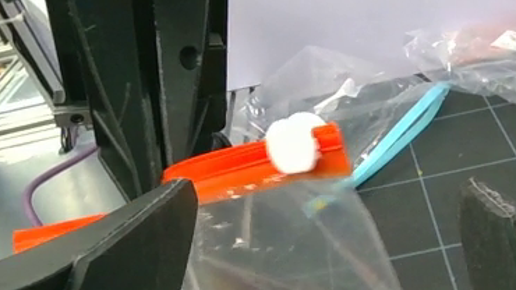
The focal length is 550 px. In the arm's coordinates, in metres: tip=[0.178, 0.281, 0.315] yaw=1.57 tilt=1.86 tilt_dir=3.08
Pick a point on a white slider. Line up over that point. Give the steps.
White slider: at (292, 145)
Going straight down, the gripper lands at: (325, 196)
Gap right in the picture ≈ -0.005 m
Gap up in the picture ≈ 0.000 m
Picture right, in the arm's axes = (cos(yaw), sin(yaw)) = (cos(1.57), sin(1.57)) = (0.001, 1.000)
Picture up, in the arm's axes = (-sin(yaw), cos(yaw)) = (-1.000, 0.001)
Move = gap right × picture right + gap up × picture up = -0.005 × (0.001, 1.000) + 0.000 × (-1.000, 0.001) = (0.000, -0.005) m
Target = tip + move = (0.178, 0.281) + (0.000, -0.005) = (0.178, 0.276) m
Distance to move = √(0.000² + (-0.005)²) = 0.005 m
Lined up before moving (within 0.02 m)? 0.005 < 0.02, so yes
